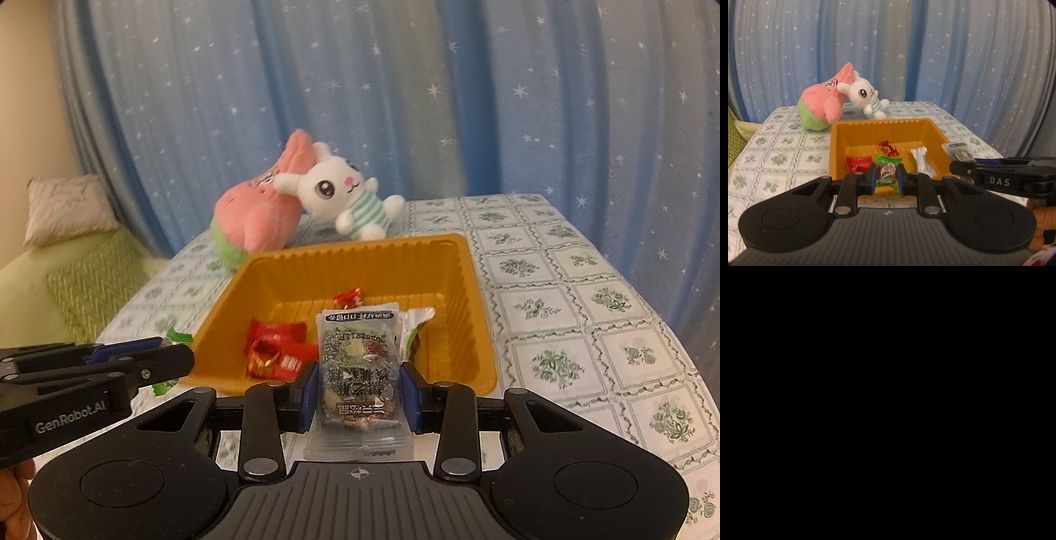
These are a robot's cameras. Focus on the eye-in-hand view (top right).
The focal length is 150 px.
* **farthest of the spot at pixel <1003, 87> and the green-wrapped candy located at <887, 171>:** The spot at pixel <1003, 87>
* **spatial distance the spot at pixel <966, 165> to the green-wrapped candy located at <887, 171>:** 102 mm
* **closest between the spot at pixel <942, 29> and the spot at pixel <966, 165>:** The spot at pixel <966, 165>
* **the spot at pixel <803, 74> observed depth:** 715 mm
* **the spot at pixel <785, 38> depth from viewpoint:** 584 mm
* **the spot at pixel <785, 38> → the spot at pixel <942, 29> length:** 831 mm
